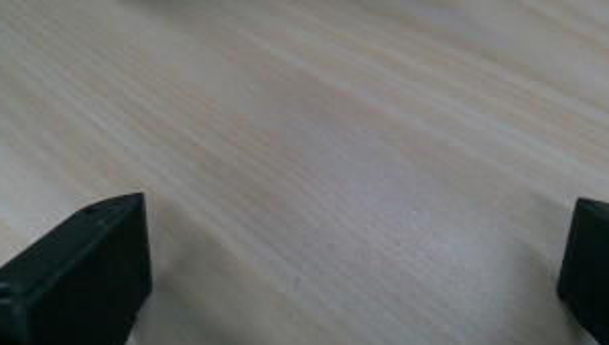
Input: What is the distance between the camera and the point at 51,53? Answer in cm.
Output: 13.3
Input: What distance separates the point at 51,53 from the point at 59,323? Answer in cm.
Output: 10.7
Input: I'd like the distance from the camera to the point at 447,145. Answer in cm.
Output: 11.6
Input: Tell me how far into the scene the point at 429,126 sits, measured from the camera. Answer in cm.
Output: 11.9
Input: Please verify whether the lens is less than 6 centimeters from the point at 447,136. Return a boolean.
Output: False
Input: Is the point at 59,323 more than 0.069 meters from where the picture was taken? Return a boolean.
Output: False
